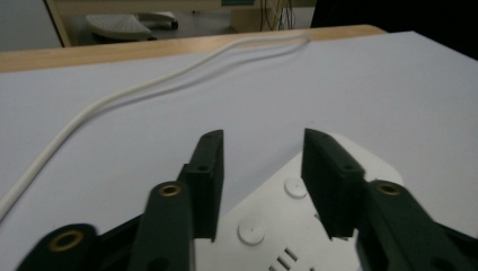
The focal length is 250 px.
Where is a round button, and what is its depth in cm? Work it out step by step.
Location: (294, 186)
Edges: (295, 177), (295, 198)
Size in the image = 198 - 177 = 21 px
Physical size ≈ 1.4 cm
Distance = focal length × physical size / size in the image = 250 × 1.4 / 21 = 16.7 cm
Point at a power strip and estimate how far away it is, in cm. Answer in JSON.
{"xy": [273, 239], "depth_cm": 12.9}
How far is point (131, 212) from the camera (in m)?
0.16
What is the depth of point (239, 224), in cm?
13.2
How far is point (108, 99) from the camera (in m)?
0.23
